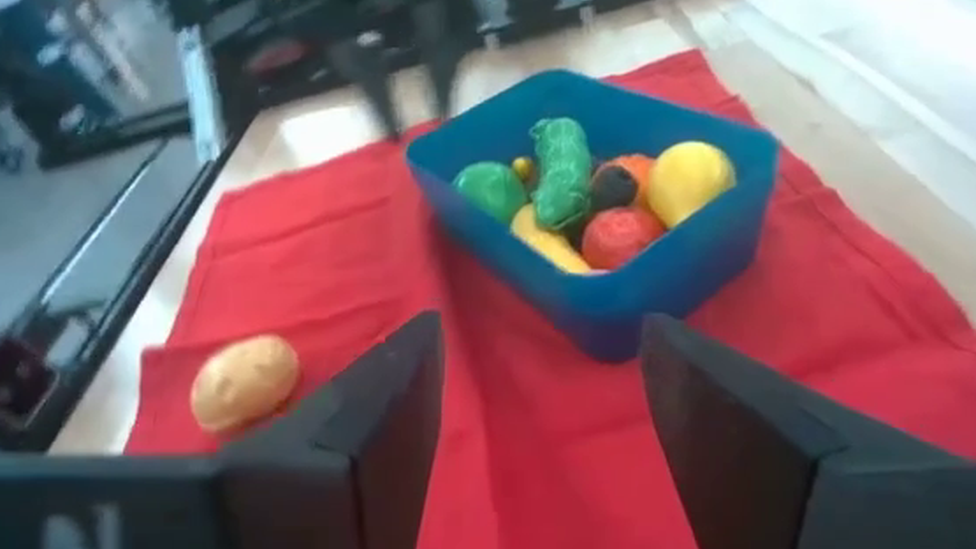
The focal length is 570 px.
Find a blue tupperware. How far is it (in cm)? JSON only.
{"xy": [597, 305], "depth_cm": 24.0}
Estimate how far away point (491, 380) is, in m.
0.28
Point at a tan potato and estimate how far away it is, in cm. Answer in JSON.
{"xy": [245, 380], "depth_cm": 28.9}
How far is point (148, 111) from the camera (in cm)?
72.6
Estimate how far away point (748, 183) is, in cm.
24.6
